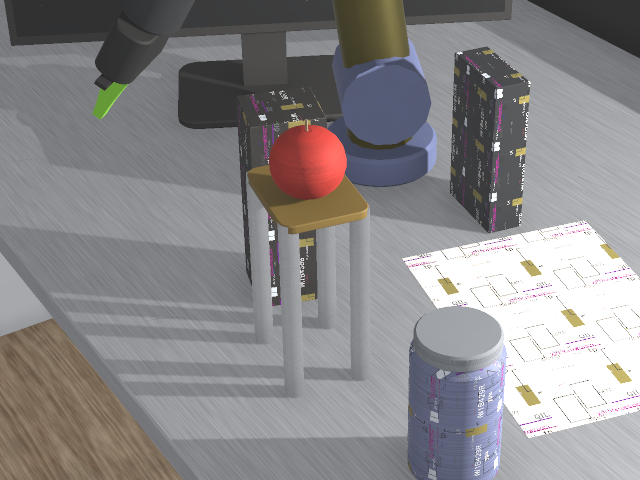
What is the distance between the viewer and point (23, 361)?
8.239ft

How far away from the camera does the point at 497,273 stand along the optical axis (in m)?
1.41

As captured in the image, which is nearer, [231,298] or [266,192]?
[266,192]

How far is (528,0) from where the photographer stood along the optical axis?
198.3cm

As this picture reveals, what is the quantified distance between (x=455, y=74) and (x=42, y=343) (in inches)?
52.04

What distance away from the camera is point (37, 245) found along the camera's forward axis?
1.47 meters

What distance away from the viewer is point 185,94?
1739mm

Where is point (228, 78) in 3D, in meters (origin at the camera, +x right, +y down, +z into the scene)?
(-0.116, -0.205, 1.774)

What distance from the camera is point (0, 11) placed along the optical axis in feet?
6.53

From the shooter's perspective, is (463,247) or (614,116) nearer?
(463,247)

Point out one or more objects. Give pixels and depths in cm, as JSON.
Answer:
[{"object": "monitor", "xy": [260, 42], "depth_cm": 172.5}]

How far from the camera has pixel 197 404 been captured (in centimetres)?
124.9

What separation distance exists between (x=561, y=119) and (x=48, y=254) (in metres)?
0.64

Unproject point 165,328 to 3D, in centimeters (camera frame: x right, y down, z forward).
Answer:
(-14.9, 8.5, 134.6)

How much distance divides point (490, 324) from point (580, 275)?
33.0cm

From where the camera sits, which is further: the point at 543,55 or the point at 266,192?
the point at 543,55

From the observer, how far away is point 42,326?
2599mm

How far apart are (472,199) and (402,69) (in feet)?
0.52
